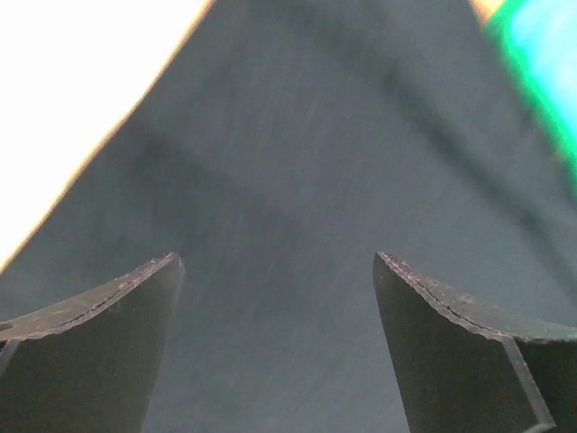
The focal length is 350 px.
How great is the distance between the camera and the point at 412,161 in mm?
266

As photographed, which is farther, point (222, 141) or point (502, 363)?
point (222, 141)

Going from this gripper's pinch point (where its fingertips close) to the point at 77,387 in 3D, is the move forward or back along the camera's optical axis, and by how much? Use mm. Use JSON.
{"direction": "back", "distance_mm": 71}

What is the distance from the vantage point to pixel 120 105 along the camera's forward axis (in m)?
0.192

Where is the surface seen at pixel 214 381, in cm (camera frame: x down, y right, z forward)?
(11.3, -5.5, 24.9)

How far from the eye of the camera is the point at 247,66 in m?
0.210

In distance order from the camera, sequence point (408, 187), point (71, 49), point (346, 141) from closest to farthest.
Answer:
point (71, 49) < point (346, 141) < point (408, 187)

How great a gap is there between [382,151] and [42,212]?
217 millimetres

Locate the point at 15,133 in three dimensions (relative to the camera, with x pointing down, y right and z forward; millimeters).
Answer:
(-45, -140, 178)

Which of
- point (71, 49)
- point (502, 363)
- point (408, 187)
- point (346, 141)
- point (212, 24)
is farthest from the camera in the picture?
point (408, 187)

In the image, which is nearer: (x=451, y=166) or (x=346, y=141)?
(x=346, y=141)

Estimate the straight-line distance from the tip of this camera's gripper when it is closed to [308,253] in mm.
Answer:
105

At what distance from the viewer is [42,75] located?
0.579ft

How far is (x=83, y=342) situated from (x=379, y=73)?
0.764 ft

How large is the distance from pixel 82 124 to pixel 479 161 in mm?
286

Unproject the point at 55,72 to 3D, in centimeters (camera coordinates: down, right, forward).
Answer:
(-7.6, -12.0, 17.8)

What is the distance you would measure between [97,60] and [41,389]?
0.566 ft

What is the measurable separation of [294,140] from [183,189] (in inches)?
3.04

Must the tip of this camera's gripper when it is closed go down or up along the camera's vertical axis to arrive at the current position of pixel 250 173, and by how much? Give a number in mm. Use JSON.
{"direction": "up", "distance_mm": 47}

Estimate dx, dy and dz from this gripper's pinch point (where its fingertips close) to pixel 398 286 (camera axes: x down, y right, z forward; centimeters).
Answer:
(0.6, 4.2, -2.9)

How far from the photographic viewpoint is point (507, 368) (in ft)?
0.199

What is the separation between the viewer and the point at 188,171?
21.2cm

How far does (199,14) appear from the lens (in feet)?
0.640

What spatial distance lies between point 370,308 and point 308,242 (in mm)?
82

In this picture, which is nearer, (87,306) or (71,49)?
(87,306)

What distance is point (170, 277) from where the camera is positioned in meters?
0.140

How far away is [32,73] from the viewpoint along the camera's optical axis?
0.574 ft
